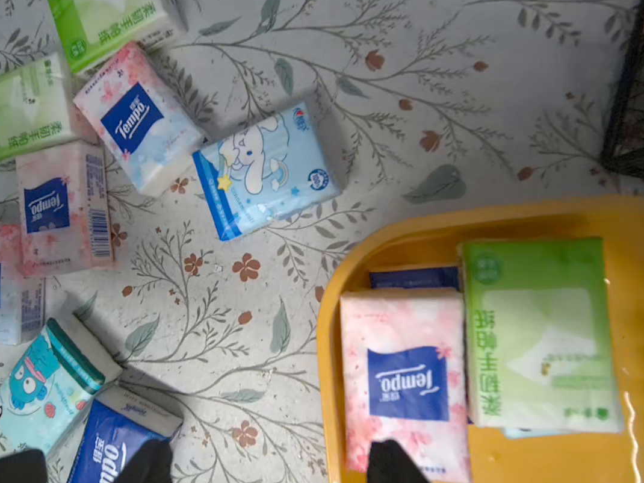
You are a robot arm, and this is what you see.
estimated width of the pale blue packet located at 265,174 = 2.9 inches
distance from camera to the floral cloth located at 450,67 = 9.5 inches
